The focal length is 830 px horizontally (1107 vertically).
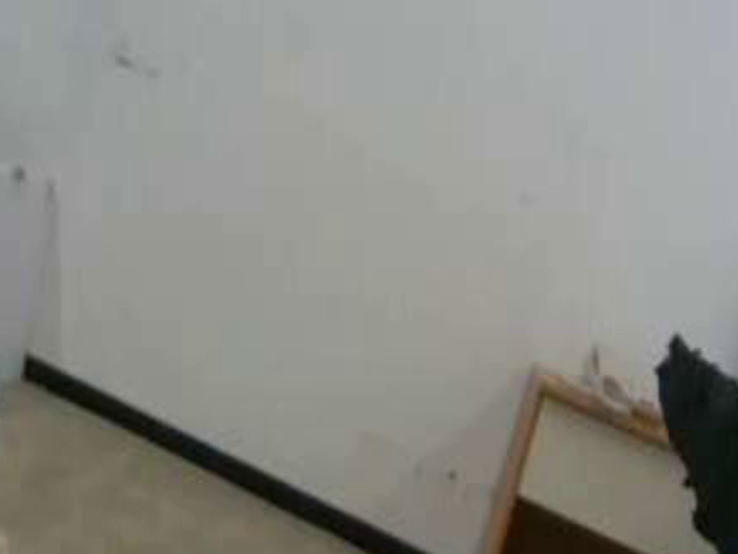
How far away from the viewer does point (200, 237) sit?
1.956 metres

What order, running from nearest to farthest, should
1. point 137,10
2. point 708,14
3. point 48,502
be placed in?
point 48,502
point 708,14
point 137,10

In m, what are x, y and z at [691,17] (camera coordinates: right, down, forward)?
(0.639, -0.383, 1.790)

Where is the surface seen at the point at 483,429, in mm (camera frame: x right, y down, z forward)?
(251, 261, 1864)

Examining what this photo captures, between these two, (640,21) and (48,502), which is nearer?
(48,502)

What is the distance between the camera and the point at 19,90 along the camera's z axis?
6.640 ft

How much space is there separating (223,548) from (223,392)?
39.6cm

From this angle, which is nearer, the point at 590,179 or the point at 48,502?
the point at 48,502

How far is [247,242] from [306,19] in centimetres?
40.4

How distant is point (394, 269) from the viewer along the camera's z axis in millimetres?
1896

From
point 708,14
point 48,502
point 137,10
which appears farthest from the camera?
point 137,10

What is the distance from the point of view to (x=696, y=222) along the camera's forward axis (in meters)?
1.800

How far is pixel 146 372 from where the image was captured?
195.4 cm

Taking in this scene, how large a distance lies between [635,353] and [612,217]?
0.224 meters

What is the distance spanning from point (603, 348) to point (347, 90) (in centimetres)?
70.7

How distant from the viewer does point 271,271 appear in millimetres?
1933

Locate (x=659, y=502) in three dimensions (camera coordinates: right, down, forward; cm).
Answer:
(51.4, 30.8, 151.7)

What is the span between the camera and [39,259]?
1970 mm

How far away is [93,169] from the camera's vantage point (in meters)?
1.994

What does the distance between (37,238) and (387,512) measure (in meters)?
0.983

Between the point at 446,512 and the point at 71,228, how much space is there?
1.049 metres

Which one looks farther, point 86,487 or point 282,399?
point 282,399

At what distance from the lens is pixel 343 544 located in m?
1.847
